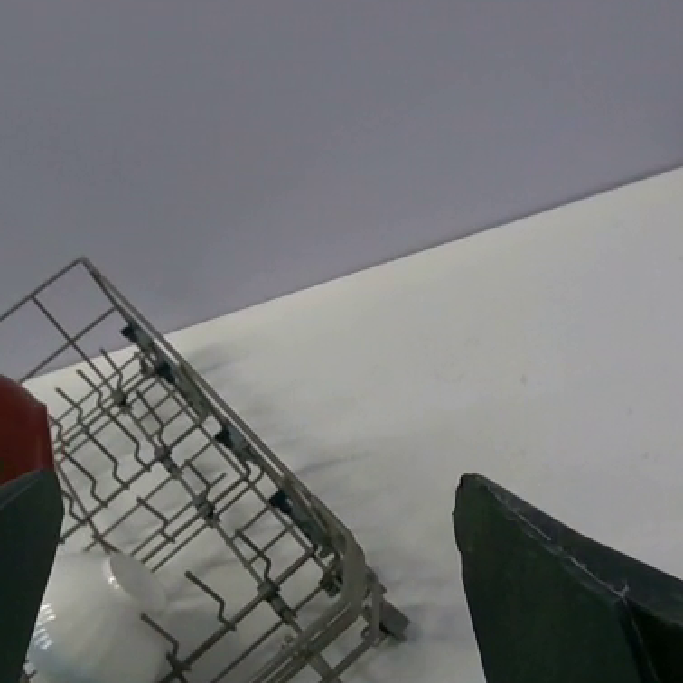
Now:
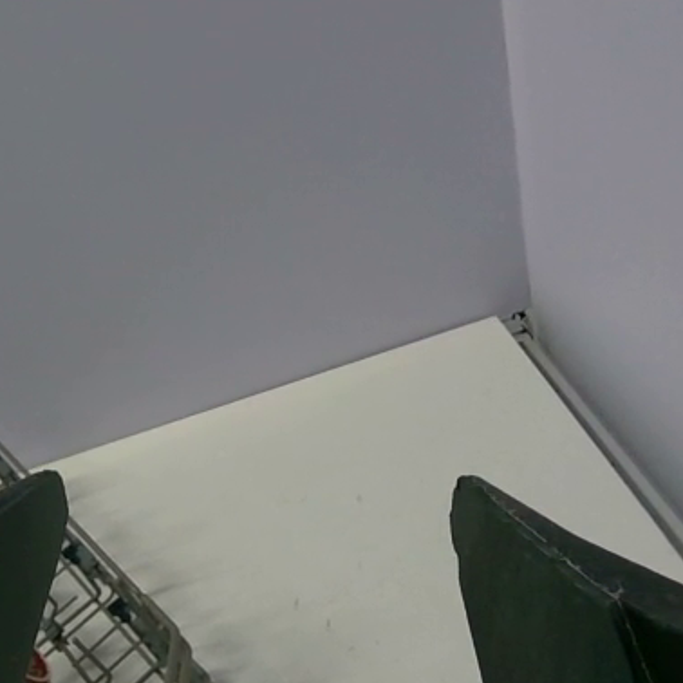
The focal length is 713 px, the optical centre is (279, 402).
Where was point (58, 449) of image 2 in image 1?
[198, 312]
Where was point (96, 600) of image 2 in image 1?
[246, 479]
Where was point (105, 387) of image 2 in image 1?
[243, 253]
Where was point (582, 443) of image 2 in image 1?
out of view
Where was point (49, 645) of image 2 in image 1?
[201, 522]
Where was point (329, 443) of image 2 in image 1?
[488, 316]
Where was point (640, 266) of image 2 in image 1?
out of view
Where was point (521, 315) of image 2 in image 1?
out of view
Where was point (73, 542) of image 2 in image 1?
[221, 422]
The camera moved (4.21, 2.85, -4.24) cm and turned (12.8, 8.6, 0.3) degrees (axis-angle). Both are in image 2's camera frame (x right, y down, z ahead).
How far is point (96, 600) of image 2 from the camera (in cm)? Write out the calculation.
In image 1: (246, 479)
Lens distortion: small
Corrected for the turn = (246, 479) rotated by (-12.8, -8.6, -0.3) degrees = (133, 651)
Parallax in y = 651 - 600 = 51 px
Pixels from centre = 651 - 402 = 249 px
Depth = (focal length * move down - pixels from centre * move ahead) / parallax = (713 * 2.85 - 249 * (-4.24)) / 51 = (2032.05 - (-1055.76)) / 51 = 3087.81 / 51 = 60.5 cm
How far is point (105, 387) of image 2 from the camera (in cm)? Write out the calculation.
In image 1: (243, 253)
Lens distortion: small
Corrected for the turn = (243, 253) rotated by (-12.8, -8.6, -0.3) degrees = (135, 414)
Parallax in x = 135 - 105 = 30 px
Pixels from centre = 135 - 279 = -144 px
Depth = (focal length * move right - pixels from centre * move ahead) / parallax = (713 * 4.21 - (-144) * (-4.24)) / 30 = (3001.73 - 610.56) / 30 = 2391.17 / 30 = 79.7 cm
